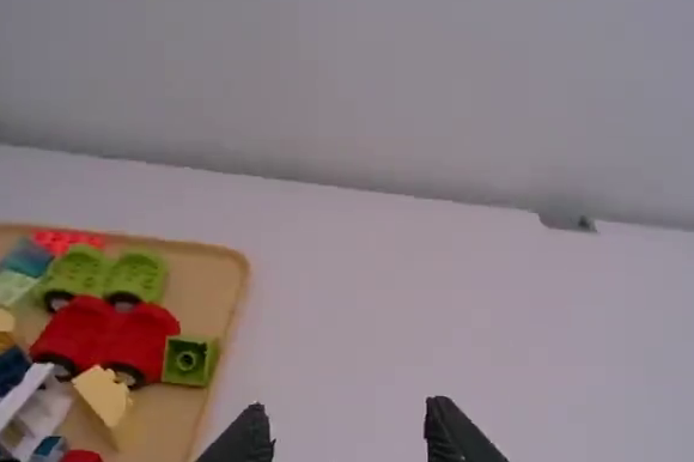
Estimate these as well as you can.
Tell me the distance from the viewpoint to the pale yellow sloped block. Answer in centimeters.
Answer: 30.0 cm
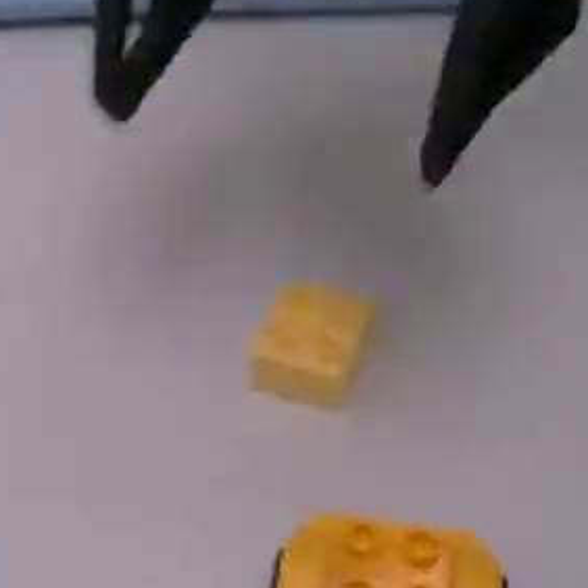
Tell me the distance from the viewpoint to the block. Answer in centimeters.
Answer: 27.1 cm
